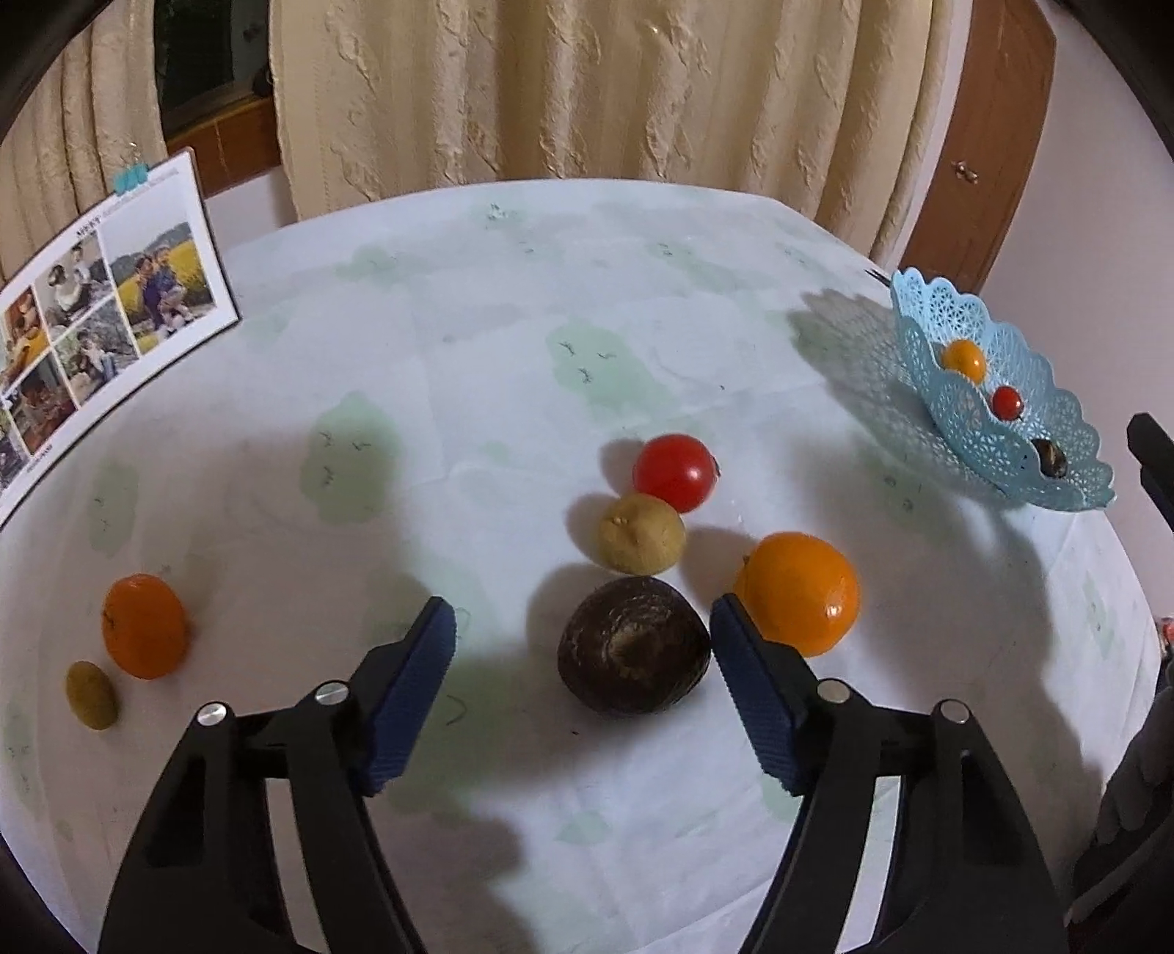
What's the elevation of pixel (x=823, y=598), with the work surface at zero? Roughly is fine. 1 inch.
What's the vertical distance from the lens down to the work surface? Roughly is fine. 5 inches.
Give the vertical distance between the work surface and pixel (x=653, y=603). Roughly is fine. 1 inch.
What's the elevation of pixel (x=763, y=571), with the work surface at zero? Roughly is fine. 1 inch.
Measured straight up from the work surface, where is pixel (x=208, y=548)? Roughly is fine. 0 inches.
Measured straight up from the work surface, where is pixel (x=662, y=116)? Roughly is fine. 3 inches.
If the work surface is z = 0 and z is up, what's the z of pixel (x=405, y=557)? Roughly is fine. 0 inches.
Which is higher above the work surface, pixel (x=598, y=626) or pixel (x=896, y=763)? Pixel (x=896, y=763).
